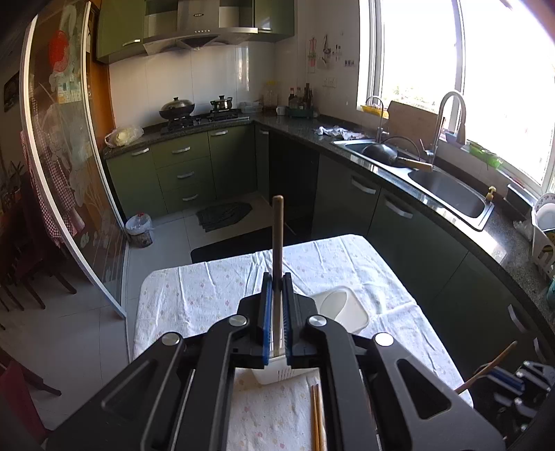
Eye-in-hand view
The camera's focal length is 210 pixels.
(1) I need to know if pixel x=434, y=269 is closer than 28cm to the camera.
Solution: No
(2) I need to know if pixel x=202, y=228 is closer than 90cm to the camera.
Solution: No
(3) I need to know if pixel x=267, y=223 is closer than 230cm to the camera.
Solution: Yes
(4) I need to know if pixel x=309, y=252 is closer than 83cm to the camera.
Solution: Yes
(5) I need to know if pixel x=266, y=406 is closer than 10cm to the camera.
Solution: No
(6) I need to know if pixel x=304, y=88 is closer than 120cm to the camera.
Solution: No
